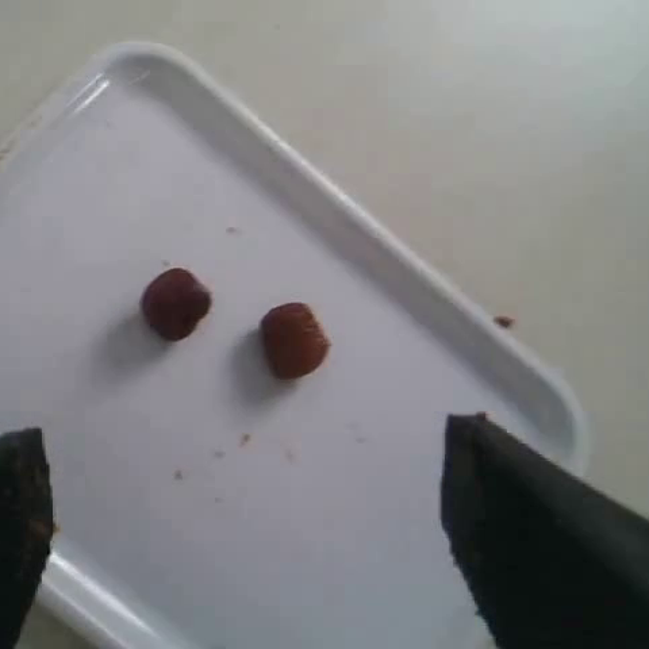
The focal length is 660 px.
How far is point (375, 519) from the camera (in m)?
0.270
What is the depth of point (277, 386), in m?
0.270
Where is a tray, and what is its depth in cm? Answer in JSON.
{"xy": [292, 534], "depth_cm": 26.3}
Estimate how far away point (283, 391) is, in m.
0.271
